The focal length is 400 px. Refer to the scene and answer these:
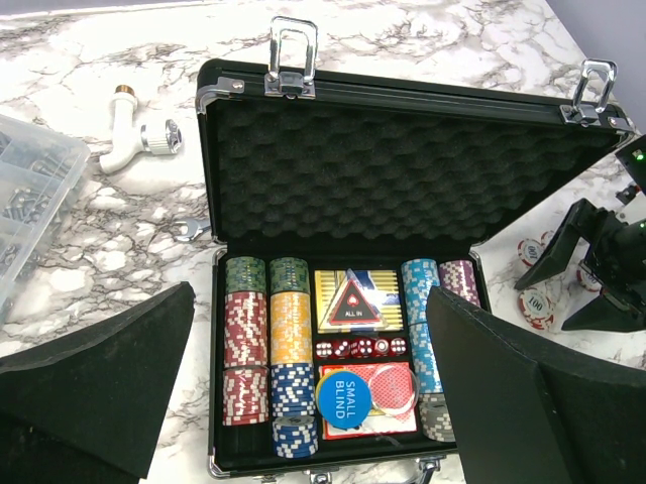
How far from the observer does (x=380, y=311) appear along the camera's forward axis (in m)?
0.411

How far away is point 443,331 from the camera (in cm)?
13.1

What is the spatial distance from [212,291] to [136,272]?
9.0 cm

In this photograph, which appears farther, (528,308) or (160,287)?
(528,308)

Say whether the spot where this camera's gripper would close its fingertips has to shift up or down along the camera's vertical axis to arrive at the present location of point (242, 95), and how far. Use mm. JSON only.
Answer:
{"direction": "up", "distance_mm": 102}

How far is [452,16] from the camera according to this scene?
0.661m

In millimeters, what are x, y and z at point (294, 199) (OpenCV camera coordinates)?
(-28, -42, 346)

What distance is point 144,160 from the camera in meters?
0.451

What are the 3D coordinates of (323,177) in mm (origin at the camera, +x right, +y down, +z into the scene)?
(-2, -55, 317)

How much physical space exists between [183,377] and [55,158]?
26.4 centimetres

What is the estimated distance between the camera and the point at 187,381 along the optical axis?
37.7cm

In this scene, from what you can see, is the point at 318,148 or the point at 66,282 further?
the point at 66,282

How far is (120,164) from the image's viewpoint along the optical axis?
1.415 feet

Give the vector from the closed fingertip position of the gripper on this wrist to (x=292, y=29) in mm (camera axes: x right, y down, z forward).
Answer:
(-12, -137, 65)

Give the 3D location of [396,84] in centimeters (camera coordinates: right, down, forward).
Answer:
(4.3, -10.0, 24.1)

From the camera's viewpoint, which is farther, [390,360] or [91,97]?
[91,97]

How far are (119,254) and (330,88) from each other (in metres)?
0.299

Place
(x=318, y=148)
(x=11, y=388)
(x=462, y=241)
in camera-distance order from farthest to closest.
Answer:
(x=462, y=241) > (x=318, y=148) > (x=11, y=388)

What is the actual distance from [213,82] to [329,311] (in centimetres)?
24.7

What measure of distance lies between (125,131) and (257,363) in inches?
11.65

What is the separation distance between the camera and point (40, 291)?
37.9cm

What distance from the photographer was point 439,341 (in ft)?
0.442

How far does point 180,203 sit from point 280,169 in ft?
0.620

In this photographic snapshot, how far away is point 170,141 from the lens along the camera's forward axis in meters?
0.435

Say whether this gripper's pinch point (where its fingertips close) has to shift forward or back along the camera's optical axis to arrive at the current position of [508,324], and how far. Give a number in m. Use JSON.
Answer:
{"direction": "back", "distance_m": 0.046}

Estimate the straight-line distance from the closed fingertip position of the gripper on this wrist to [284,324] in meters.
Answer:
0.232

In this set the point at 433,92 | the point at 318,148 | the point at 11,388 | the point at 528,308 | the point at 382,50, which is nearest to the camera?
the point at 11,388
